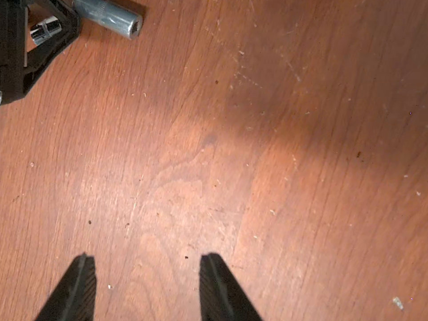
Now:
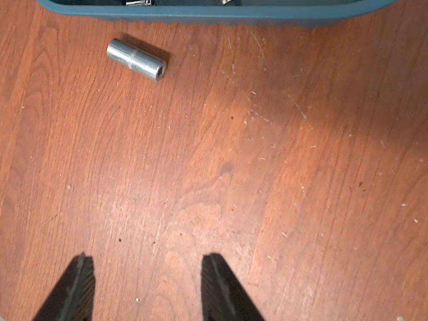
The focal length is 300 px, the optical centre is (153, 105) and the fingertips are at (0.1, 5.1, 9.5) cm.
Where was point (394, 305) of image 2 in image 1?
[390, 285]
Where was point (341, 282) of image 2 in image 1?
[334, 261]
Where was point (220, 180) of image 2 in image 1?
[202, 154]
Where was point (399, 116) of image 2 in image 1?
[405, 76]
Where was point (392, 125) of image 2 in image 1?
[396, 87]
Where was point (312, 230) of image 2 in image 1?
[303, 207]
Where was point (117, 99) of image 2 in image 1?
[85, 62]
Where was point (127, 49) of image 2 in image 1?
[96, 1]
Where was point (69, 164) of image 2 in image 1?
[32, 138]
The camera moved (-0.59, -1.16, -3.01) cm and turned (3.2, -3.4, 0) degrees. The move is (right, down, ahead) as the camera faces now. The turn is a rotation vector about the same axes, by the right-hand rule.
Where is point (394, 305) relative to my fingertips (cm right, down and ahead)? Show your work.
Same point in image 1: (390, 285)
Lens distortion: small
Corrected for the turn = (390, 285) rotated by (-3.2, 3.4, 0) degrees = (430, 319)
Disparity in x = 430 - 394 = 36 px
Pixels from centre = 430 - 153 = 277 px
Depth = (focal length * move right - pixels from centre * move ahead) / disparity = (300 * (-0.59) - 277 * (-3.01)) / 36 = (-177 - (-833.77)) / 36 = 656.77 / 36 = 18.2 cm
Right of the camera ≈ 14.7 cm
Down from the camera ≈ 11.4 cm
Offset = (right, down, depth) - fingertips = (14.7, 11.4, 18.2) - (0.1, 5.1, 9.5) = (14.6, 6.3, 8.7) cm
Between the fingers? no
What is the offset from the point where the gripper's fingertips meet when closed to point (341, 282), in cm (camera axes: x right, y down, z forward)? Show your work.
Same point in image 1: (334, 261)
Lens distortion: small
Corrected for the turn = (334, 261) rotated by (-3.2, 3.4, 0) degrees = (366, 290)
Disparity in x = 366 - 341 = 25 px
Pixels from centre = 366 - 153 = 213 px
Depth = (focal length * move right - pixels from centre * move ahead) / disparity = (300 * (-0.59) - 213 * (-3.01)) / 25 = (-177 - (-641.13)) / 25 = 464.13 / 25 = 18.6 cm
Right of the camera ≈ 11.7 cm
Down from the camera ≈ 10.3 cm
Offset = (right, down, depth) - fingertips = (11.7, 10.3, 18.6) - (0.1, 5.1, 9.5) = (11.6, 5.2, 9.1) cm
Between the fingers? no
